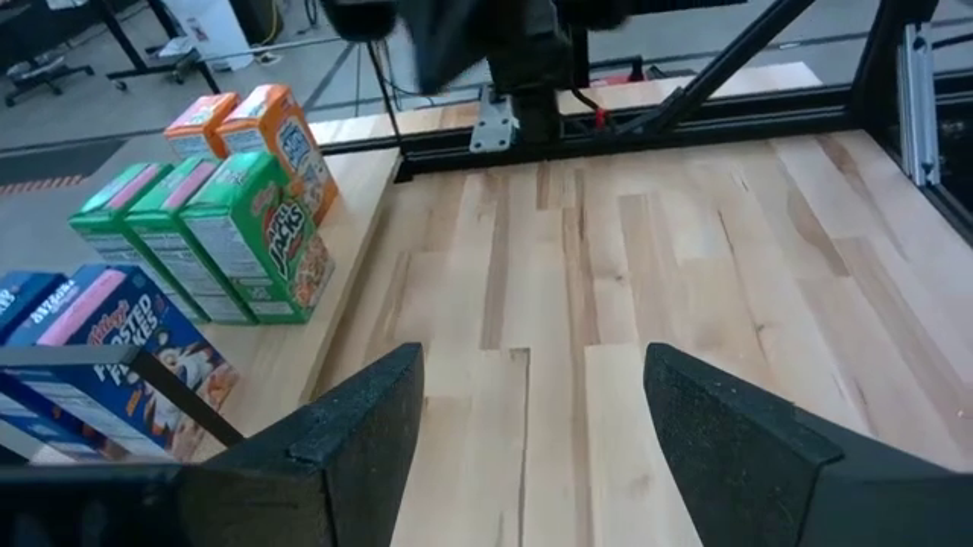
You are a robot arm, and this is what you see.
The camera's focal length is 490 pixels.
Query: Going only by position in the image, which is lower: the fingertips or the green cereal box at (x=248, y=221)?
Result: The fingertips are lower in the image.
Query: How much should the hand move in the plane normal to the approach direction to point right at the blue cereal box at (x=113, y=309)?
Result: To center the blue cereal box at (x=113, y=309) on the tool axis, the gripper moves 23.0 cm left and 5.8 cm down.
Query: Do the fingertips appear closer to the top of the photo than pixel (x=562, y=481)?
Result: Yes.
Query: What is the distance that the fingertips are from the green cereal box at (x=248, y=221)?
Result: The green cereal box at (x=248, y=221) is 30.1 cm away.
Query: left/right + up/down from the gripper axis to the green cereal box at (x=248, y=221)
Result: To line the gripper up with the green cereal box at (x=248, y=221) in its own frame, it should move 18.1 cm left and 2.4 cm down.
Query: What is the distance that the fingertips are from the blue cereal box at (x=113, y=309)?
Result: The blue cereal box at (x=113, y=309) is 28.7 cm away.
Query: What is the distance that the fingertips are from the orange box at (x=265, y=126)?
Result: The orange box at (x=265, y=126) is 40.9 cm away.
